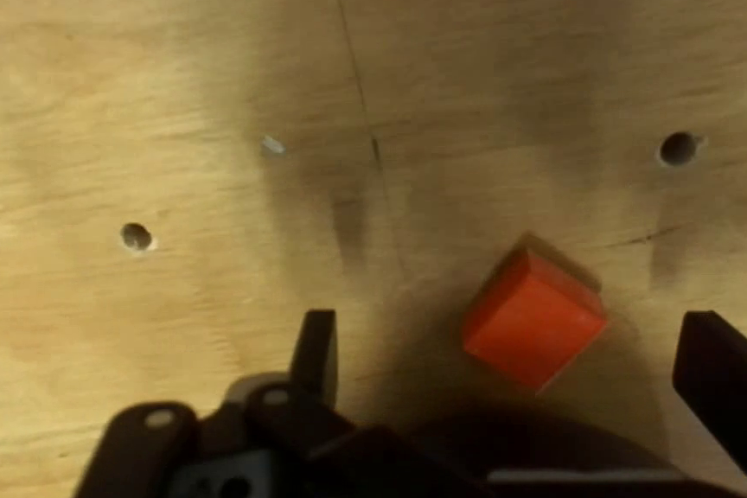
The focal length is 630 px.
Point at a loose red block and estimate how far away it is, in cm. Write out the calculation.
Pixel: (535, 325)
Edges: (496, 372), (575, 262)
Apparent span = sqrt((575 - 496)^2 + (372 - 262)^2) = 135 px
Actual span ≈ 4.0 cm
Distance from the camera = focal length * actual span / apparent span = 630 * 4.0 / 135 = 18.7 cm
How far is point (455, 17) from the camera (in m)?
0.157
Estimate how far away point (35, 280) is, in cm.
20.8
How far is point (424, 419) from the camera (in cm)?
22.4
